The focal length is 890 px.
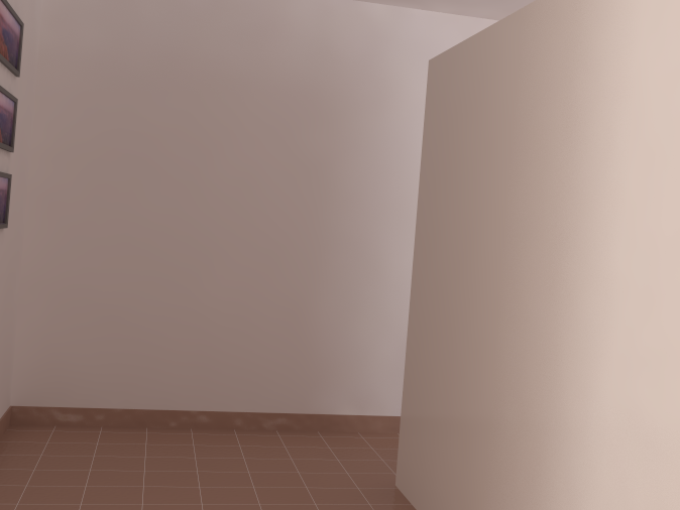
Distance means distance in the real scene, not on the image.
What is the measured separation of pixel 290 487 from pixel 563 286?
1.96m

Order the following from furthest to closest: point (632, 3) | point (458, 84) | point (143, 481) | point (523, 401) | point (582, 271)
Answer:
point (143, 481), point (458, 84), point (523, 401), point (582, 271), point (632, 3)

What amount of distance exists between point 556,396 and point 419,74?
301cm

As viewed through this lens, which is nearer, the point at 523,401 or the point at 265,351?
the point at 523,401

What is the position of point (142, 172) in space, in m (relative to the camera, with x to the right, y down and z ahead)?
(-1.08, -0.45, 4.94)

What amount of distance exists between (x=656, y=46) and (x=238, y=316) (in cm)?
332

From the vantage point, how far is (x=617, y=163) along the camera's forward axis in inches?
91.8

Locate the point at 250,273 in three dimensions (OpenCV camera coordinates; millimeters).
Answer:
(-502, 104, 5083)

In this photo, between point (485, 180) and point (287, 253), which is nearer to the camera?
point (485, 180)

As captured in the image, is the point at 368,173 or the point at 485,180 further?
the point at 368,173

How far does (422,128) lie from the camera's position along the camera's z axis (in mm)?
5237

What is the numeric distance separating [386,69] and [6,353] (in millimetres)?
2574

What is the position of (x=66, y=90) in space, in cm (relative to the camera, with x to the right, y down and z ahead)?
(-147, -89, 484)

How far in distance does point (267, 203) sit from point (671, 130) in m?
3.23

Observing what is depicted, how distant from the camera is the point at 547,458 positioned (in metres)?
2.64

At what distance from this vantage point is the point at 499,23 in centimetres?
326

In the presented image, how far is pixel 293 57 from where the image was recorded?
5.07m

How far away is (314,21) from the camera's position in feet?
16.7

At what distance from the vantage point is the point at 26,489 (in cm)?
381

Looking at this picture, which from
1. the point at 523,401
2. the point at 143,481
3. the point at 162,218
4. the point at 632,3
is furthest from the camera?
the point at 162,218

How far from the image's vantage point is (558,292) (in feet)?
8.65

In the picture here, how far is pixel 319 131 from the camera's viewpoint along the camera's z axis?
16.8 feet

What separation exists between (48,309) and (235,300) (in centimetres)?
99
